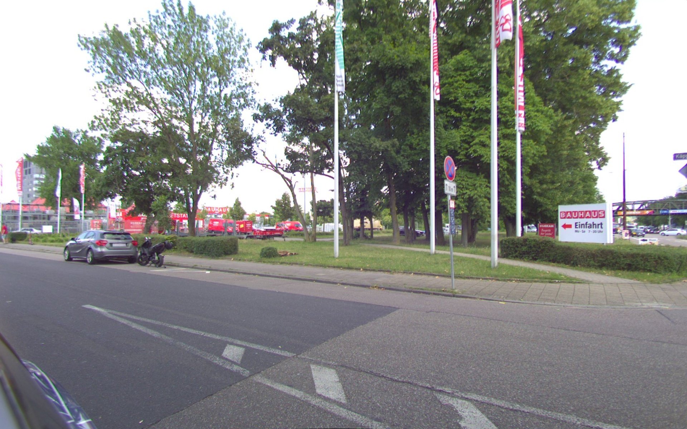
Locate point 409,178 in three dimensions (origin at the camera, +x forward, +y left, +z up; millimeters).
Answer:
(24234, -4838, 2258)

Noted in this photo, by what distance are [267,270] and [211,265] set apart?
337cm

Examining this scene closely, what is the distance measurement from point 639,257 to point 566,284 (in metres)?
3.62

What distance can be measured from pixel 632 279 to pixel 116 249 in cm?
1804

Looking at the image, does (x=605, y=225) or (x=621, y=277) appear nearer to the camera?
(x=621, y=277)

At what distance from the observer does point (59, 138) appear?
73.5 metres

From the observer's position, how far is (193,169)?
106 feet

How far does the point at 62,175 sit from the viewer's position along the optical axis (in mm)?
71365

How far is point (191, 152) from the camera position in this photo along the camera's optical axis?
37418 millimetres

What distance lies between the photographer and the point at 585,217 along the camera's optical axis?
746 inches

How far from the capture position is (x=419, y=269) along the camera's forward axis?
11.3 meters

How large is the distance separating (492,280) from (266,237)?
88.0 ft

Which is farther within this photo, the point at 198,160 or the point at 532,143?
the point at 198,160

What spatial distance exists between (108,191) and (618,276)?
120ft

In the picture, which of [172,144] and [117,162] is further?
[117,162]

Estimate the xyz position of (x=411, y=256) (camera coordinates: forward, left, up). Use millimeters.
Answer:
(15295, -3152, -1809)

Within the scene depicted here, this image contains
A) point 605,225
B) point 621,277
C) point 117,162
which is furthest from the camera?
point 117,162

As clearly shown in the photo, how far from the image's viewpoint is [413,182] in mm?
22067

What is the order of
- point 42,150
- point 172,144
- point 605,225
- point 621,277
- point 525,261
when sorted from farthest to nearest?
point 42,150, point 172,144, point 605,225, point 525,261, point 621,277

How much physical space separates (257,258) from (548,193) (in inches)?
754

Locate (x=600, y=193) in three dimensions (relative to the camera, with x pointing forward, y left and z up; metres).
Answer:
(40.29, -29.60, 2.14)

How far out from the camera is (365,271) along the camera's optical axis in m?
11.8

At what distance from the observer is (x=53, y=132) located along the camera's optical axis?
72.9 meters
